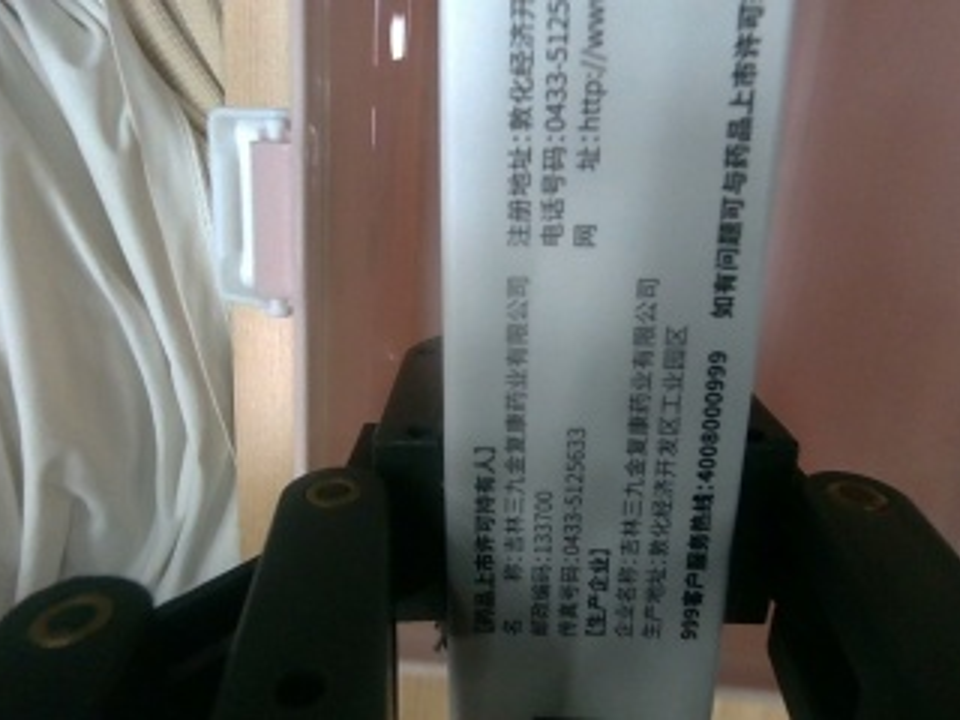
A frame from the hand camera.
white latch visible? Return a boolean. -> True
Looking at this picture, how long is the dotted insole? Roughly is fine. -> I can't tell, because I don't see any dotted insole.
